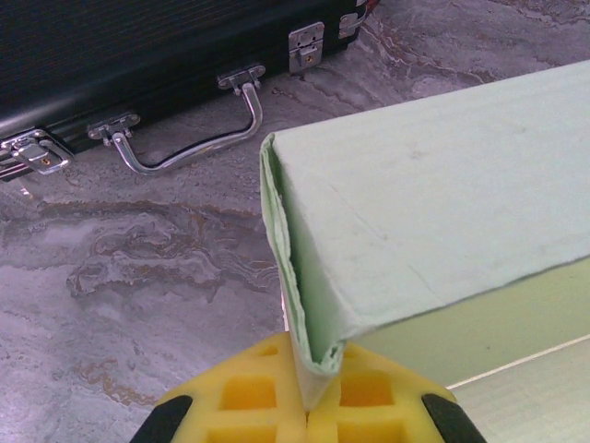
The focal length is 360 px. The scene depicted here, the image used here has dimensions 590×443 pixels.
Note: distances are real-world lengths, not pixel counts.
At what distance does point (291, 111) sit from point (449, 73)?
13.4cm

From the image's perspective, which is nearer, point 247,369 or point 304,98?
point 247,369

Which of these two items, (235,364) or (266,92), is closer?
(235,364)

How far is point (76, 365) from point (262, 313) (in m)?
0.124

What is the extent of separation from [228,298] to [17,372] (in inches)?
5.60

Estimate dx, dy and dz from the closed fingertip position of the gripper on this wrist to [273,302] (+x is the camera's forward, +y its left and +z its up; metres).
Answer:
(0.151, 0.019, -0.019)

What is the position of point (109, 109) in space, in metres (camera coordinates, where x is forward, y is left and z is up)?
(0.233, 0.123, 0.073)

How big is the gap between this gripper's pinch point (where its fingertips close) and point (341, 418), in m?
0.036

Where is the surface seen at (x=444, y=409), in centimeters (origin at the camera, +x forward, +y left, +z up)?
(5.8, -2.4, -3.0)

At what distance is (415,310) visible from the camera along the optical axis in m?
0.061

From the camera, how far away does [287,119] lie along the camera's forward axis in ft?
0.923

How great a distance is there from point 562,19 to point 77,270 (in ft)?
1.438

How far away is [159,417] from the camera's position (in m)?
0.057

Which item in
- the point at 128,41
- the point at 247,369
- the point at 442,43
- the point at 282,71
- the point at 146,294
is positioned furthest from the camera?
the point at 442,43

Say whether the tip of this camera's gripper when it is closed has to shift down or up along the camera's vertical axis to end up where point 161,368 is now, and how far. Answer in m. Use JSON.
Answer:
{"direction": "down", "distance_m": 0.060}

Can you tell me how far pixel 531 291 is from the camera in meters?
0.152

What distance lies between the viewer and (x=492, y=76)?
0.294 meters

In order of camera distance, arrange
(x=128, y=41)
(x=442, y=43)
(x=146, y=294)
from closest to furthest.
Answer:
(x=128, y=41)
(x=146, y=294)
(x=442, y=43)

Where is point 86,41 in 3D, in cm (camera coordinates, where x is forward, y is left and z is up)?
(22.2, 13.2, 11.2)

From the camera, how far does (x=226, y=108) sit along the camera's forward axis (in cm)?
28.2

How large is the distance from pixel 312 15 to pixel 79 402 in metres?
0.292

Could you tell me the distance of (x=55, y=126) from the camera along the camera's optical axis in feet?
0.743

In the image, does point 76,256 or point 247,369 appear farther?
point 76,256

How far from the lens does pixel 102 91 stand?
22.1 cm

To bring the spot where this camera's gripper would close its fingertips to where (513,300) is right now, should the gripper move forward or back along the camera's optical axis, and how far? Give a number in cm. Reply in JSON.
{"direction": "forward", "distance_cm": 5.9}

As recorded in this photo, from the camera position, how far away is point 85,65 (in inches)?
8.58

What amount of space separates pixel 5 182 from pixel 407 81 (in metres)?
0.319
